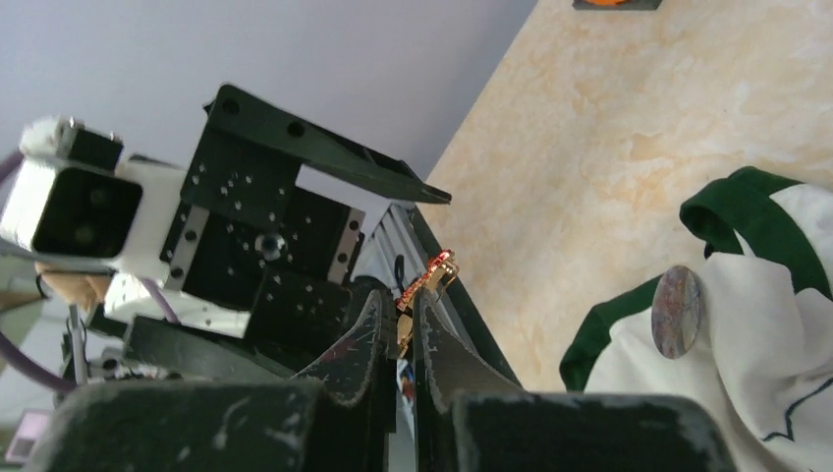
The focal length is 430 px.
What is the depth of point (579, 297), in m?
0.394
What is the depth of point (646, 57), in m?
0.415
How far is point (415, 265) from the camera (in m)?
0.651
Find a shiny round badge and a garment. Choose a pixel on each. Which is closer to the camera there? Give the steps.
Shiny round badge: at (678, 297), depth ≈ 19.2 cm
Garment: at (753, 373), depth ≈ 16.7 cm
Comparison: 16.7 < 19.2
Closer: garment
